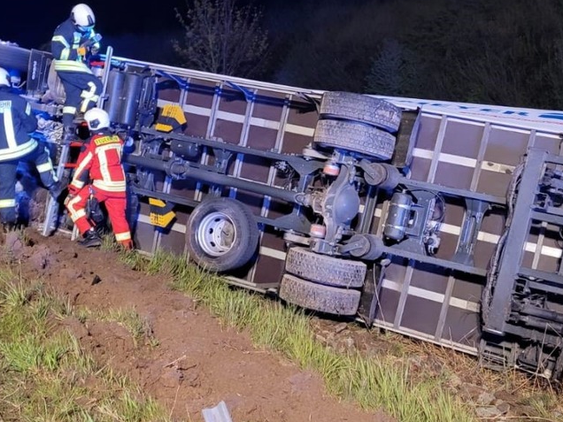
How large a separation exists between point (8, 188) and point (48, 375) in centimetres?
382

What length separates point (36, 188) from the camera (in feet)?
30.0

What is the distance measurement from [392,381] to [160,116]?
4.44 m

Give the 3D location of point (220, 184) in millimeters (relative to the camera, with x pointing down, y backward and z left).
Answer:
(-262, -7909, 595)

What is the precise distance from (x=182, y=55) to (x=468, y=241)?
714 inches

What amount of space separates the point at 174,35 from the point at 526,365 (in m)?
33.7

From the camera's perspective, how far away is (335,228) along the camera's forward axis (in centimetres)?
685

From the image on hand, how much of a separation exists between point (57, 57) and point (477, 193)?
15.7 feet

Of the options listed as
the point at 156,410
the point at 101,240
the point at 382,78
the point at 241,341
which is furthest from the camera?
the point at 382,78

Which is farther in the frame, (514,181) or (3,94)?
(3,94)

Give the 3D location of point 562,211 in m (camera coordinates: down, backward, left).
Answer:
(0.00, -6.46, -2.30)

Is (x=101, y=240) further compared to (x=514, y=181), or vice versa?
(x=101, y=240)

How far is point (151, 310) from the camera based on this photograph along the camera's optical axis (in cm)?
628

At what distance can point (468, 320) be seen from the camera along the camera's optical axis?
700cm

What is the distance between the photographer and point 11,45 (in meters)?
10.1

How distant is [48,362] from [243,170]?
11.6ft

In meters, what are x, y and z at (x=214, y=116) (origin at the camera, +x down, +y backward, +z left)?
(-1.00, -8.44, 0.70)

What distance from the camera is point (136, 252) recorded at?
8040 mm

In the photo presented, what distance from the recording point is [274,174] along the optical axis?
791 cm

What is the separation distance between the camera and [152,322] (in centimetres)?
599

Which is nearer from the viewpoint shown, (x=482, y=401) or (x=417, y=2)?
(x=482, y=401)

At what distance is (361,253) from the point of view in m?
6.90

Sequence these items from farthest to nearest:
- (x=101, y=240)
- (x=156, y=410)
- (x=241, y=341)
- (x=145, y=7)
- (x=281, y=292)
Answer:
1. (x=145, y=7)
2. (x=101, y=240)
3. (x=281, y=292)
4. (x=241, y=341)
5. (x=156, y=410)
